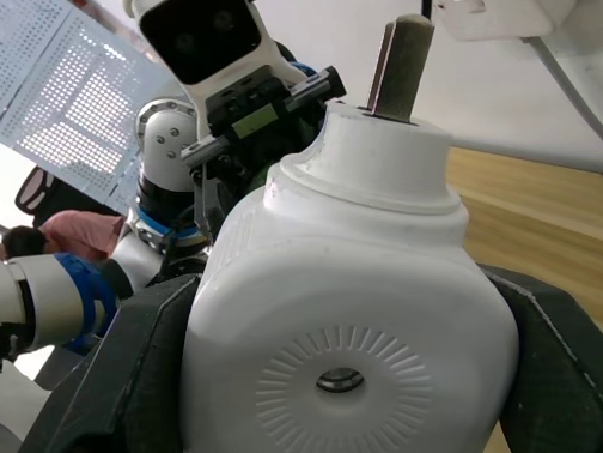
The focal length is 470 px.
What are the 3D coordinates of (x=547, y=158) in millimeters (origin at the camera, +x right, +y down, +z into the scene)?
(246, -68, 470)

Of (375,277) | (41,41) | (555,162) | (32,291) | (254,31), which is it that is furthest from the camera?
(41,41)

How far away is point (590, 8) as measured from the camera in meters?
0.276

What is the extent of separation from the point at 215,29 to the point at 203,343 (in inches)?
6.09

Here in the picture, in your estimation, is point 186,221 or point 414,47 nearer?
point 414,47

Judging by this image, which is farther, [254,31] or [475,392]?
[254,31]

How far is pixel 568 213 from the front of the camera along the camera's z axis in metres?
0.401

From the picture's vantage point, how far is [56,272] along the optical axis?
33.7 centimetres

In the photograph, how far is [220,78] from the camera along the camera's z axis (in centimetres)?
20.6

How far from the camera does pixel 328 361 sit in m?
0.077

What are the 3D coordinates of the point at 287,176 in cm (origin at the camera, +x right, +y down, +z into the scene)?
(-0.2, -0.9, 8.4)

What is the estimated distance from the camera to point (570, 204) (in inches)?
15.92

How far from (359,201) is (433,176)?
14 millimetres

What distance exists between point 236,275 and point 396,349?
0.029 m

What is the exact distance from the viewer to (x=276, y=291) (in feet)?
0.234

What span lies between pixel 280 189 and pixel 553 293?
0.050 m

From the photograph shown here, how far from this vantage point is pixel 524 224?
430mm

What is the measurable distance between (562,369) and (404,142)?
0.135 ft

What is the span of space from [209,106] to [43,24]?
1356 millimetres

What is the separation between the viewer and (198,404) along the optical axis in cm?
7.8

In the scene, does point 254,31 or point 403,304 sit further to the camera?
point 254,31

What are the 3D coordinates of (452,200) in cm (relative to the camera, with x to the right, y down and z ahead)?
(2.6, -0.4, 8.2)

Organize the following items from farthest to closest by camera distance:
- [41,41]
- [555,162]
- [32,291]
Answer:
[41,41]
[555,162]
[32,291]
